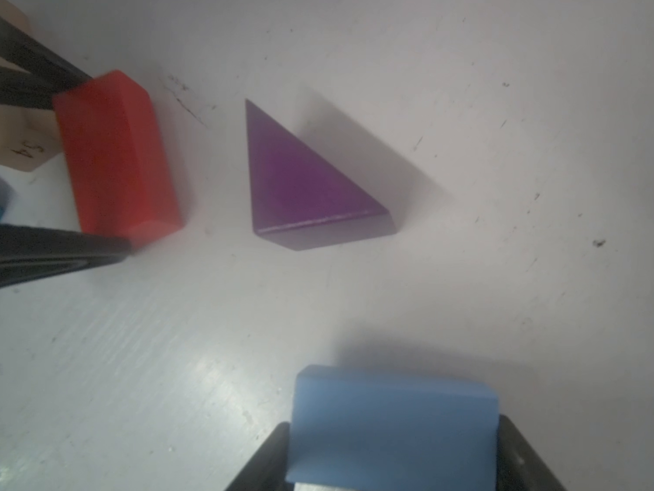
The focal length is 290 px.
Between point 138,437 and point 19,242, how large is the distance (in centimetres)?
7.5

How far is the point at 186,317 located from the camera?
0.391ft

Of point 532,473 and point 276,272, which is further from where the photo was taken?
point 276,272

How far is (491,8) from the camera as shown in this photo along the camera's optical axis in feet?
0.357

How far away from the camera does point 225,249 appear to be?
11.8 cm

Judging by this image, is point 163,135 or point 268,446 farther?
point 163,135

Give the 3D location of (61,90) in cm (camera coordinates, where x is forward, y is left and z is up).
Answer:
(13.0, 10.4, 5.7)

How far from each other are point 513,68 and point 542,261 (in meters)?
0.067

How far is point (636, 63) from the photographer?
0.095m

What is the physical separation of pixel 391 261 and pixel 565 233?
6.0 cm

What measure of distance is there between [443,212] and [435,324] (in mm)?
37

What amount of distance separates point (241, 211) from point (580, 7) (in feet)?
0.478

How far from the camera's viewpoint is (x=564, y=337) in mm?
89

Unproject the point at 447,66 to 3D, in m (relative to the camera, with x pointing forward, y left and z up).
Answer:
(0.110, -0.046, 0.063)

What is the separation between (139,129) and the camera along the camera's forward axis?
0.125 meters

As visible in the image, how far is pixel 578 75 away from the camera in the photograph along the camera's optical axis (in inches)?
3.90

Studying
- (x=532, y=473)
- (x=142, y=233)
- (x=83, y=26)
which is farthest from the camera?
(x=83, y=26)

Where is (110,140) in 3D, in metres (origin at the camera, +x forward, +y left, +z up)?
(0.122, 0.082, 0.037)

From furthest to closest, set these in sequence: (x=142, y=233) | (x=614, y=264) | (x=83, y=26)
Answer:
(x=83, y=26) > (x=142, y=233) > (x=614, y=264)

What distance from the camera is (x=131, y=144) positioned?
4.73 inches

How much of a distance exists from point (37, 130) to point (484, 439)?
204 millimetres

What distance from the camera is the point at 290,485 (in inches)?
3.55
